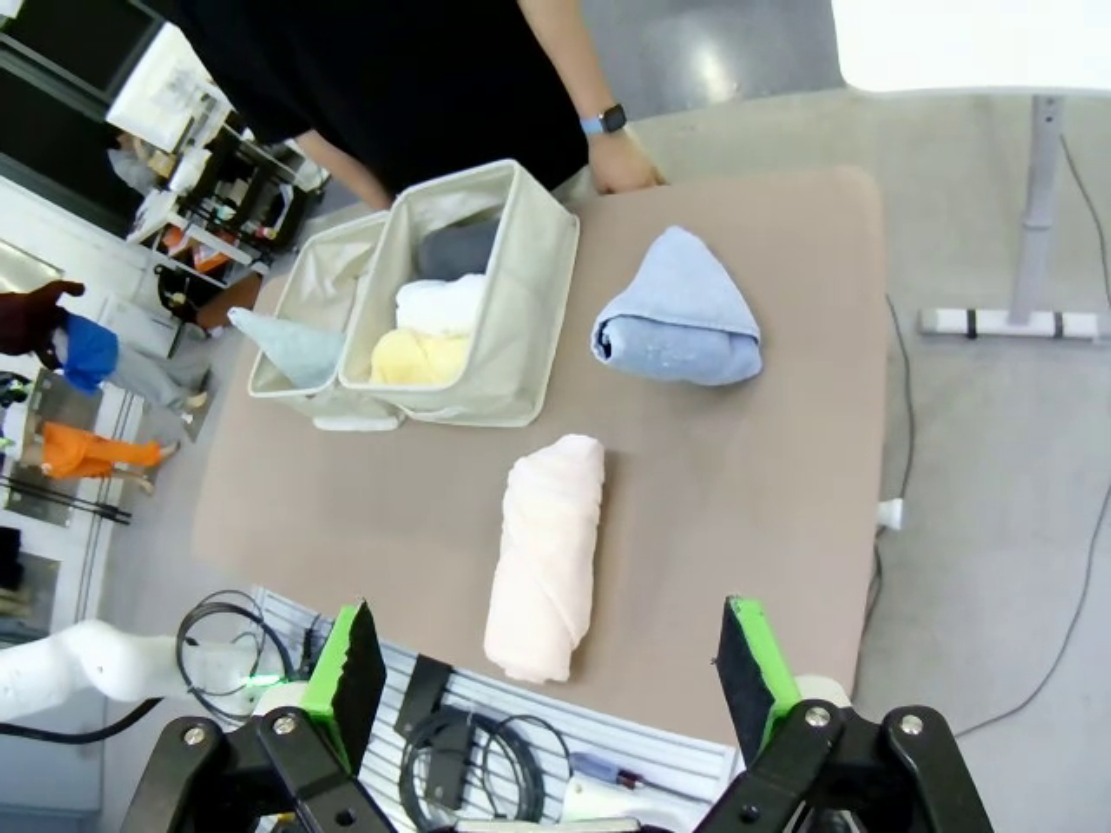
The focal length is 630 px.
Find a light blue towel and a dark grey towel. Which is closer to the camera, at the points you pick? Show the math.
Light blue towel: at (679, 320), depth: about 51.3 cm
Dark grey towel: at (453, 252), depth: about 77.5 cm
Depths: 51.3 < 77.5
Answer: light blue towel
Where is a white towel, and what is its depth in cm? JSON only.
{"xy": [443, 304], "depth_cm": 73.7}
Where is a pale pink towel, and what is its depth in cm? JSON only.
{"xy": [547, 556], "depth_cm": 58.0}
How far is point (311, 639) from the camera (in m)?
1.03
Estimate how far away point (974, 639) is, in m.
1.09
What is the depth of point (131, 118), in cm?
256.1
